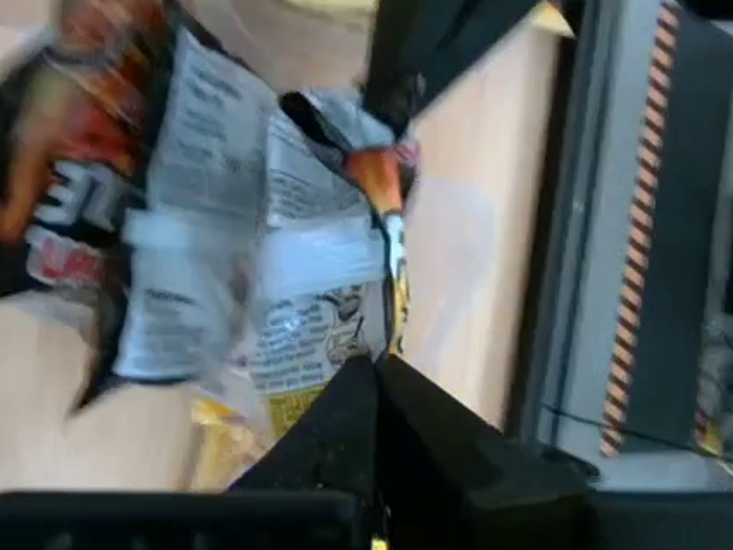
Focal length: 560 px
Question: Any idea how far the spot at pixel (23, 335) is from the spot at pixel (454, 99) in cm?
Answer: The real-world distance between the spot at pixel (23, 335) and the spot at pixel (454, 99) is approximately 27.5 cm.

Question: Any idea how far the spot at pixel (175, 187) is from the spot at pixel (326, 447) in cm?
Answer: The real-world distance between the spot at pixel (175, 187) and the spot at pixel (326, 447) is approximately 11.7 cm.

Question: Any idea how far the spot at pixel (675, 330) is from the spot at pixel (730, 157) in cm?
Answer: The real-world distance between the spot at pixel (675, 330) and the spot at pixel (730, 157) is approximately 65.7 cm.

